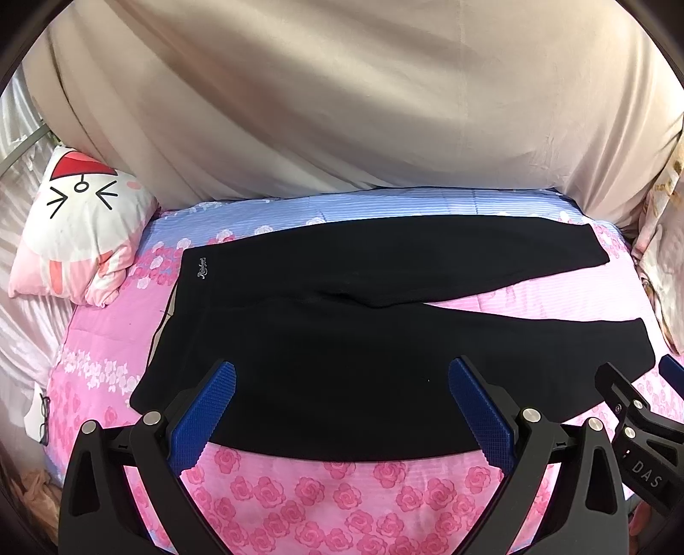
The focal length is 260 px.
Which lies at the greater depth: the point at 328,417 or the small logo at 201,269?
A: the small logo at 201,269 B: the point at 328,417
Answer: A
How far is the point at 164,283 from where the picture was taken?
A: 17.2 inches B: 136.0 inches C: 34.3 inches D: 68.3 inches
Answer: A
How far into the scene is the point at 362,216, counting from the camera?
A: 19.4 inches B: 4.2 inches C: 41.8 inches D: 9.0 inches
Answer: A
